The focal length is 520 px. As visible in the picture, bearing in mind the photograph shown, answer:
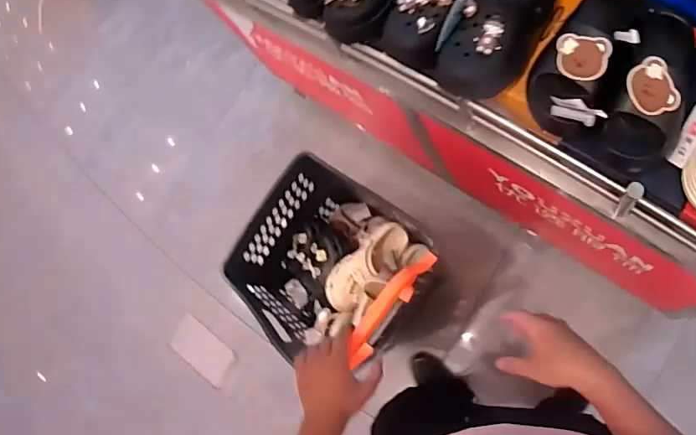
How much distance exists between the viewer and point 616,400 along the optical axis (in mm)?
441

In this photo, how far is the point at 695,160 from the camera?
577 mm

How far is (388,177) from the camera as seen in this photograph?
6.041 ft

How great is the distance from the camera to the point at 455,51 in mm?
704

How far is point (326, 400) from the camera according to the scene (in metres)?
0.635

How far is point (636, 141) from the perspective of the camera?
61.4cm

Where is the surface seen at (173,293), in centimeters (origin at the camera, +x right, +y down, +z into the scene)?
(-66.6, 29.2, 186.3)

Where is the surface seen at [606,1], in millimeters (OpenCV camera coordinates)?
(372, -317, 637)

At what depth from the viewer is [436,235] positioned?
1.721 meters

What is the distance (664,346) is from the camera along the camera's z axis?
1315 millimetres

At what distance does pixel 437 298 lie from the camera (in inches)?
63.37
